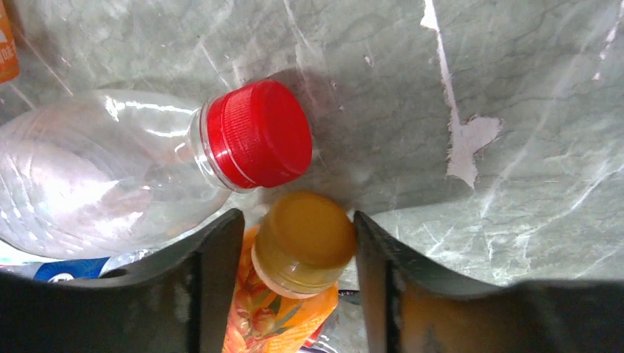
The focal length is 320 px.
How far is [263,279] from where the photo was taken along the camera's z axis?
0.408 feet

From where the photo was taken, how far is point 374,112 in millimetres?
105

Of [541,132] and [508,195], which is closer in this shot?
[541,132]

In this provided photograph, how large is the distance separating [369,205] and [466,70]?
7.4 cm

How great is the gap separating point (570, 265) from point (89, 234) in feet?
0.670

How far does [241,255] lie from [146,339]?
0.241 ft

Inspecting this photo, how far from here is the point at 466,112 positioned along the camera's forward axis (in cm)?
9.7

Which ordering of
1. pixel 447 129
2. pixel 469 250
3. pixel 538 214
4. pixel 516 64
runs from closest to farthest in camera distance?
pixel 516 64
pixel 447 129
pixel 538 214
pixel 469 250

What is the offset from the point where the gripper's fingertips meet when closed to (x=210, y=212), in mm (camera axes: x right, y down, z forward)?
(-32, -5, -28)

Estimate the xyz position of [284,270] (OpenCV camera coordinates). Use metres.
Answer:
(-0.010, 0.034, 0.118)

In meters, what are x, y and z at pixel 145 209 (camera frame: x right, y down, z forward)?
(-0.057, 0.011, 0.110)

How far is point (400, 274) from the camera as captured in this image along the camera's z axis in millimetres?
75

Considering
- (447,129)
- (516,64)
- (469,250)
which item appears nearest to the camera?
(516,64)

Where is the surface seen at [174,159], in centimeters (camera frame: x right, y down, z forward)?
(-4.5, -0.6, 10.4)

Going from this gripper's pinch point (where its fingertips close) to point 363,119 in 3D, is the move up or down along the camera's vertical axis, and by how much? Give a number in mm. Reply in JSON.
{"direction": "up", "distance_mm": 38}

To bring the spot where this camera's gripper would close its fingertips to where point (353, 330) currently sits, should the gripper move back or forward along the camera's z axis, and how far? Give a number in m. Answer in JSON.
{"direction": "forward", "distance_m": 0.067}

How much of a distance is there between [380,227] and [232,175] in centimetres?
5.8

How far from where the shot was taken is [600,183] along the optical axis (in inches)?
4.17

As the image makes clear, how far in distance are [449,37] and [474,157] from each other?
4.5 cm

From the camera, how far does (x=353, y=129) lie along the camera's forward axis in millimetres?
113

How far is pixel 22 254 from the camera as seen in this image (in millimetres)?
117

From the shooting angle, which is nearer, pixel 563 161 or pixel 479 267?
pixel 563 161

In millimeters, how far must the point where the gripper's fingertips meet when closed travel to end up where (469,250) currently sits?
86

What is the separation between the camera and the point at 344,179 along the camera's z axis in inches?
5.31

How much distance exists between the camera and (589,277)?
149 millimetres

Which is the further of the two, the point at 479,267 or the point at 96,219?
the point at 479,267

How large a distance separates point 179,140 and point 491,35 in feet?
0.311
